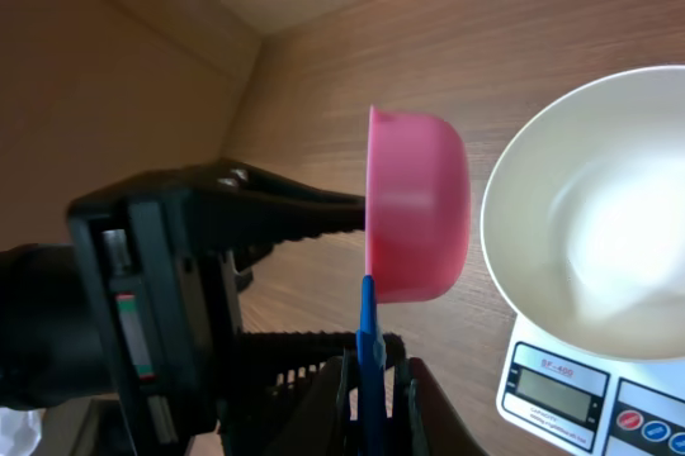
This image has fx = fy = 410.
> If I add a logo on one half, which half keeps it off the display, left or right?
left
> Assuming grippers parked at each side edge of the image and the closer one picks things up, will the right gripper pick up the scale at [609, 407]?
yes
